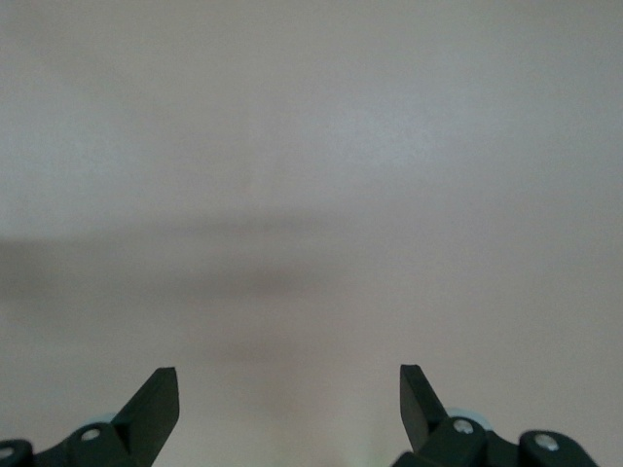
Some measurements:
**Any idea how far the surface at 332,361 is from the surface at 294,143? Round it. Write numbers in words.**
Thirty-eight centimetres

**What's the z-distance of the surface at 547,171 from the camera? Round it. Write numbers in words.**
Fifty-nine centimetres

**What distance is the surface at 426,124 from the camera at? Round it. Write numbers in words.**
Fifty-nine centimetres

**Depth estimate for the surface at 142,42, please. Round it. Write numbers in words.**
Fifty-nine centimetres

